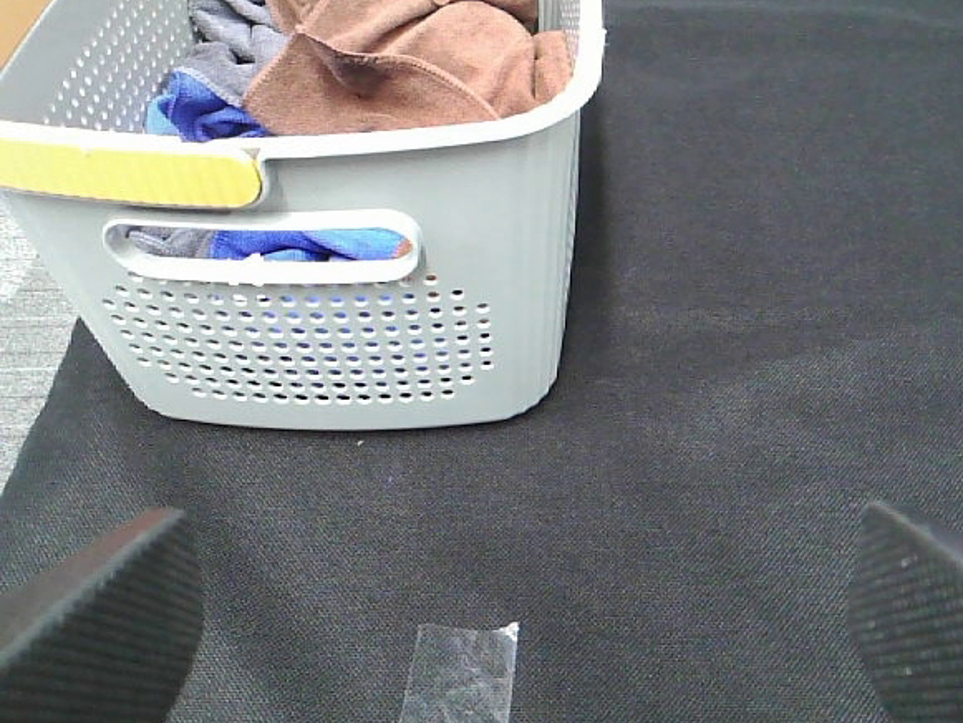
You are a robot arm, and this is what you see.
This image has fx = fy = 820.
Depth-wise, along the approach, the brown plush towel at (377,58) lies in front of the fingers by 377 millimetres.
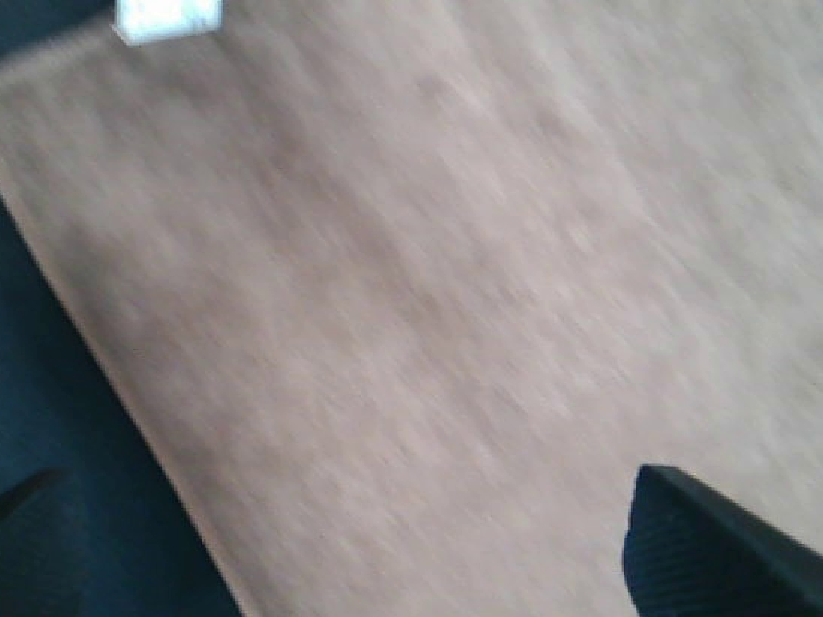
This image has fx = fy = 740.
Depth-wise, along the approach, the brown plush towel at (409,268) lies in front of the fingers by 139 millimetres.
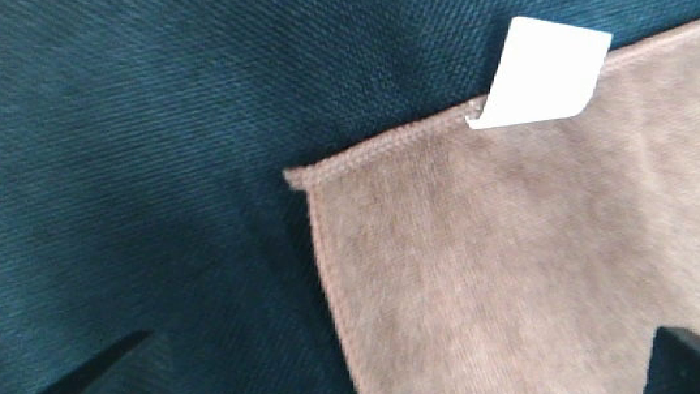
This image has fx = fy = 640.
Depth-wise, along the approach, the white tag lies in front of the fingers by 69 millimetres.
